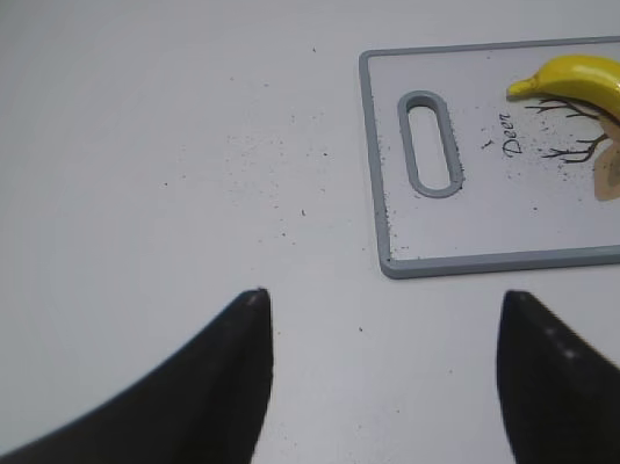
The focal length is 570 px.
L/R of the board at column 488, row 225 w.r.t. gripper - Right.
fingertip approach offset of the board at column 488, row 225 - 25.7 centimetres.
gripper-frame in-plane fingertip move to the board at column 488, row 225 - 7.4 centimetres right, 9.3 centimetres down.
